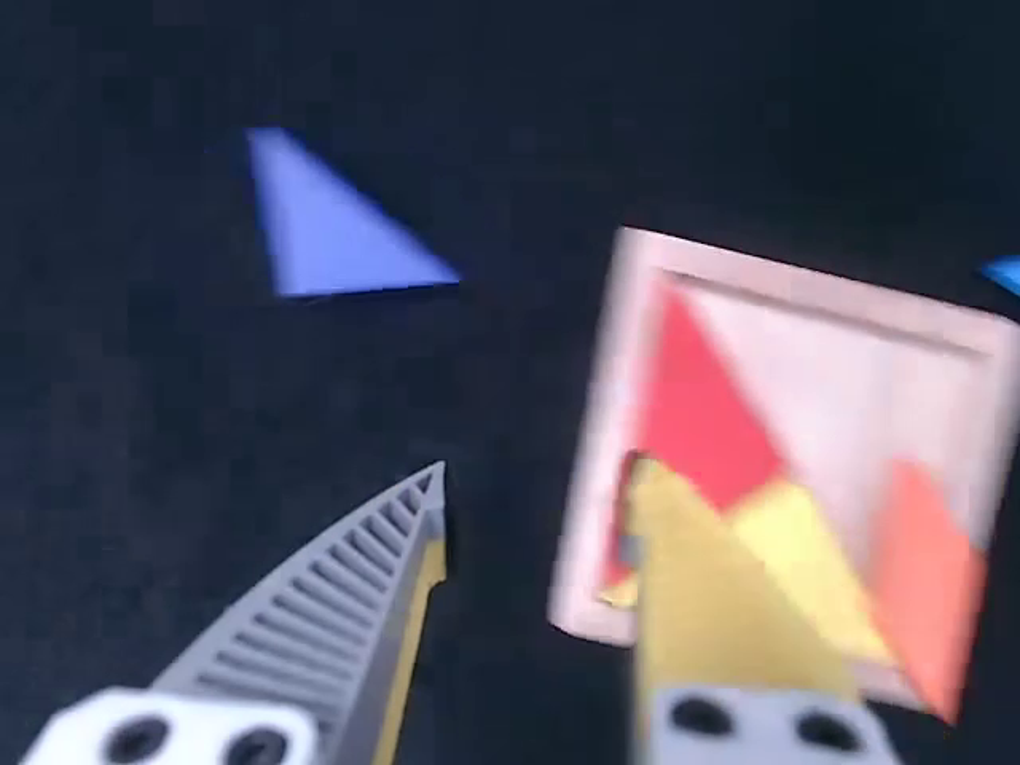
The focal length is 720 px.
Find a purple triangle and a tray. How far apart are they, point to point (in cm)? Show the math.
Purple triangle: at (327, 239), depth ≈ 20.7 cm
Tray: at (765, 279), depth ≈ 21.6 cm
Difference in the image plane ≈ 12.9 cm
Depth difference = 21.6 − 20.7 = 0.9 cm
Distance = √(difference in the image plane² + depth difference²) = √(12.9² + 0.9²) = 12.9 cm
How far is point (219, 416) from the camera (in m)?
0.21
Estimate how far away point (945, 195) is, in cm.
21.7
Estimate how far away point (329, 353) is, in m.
0.21
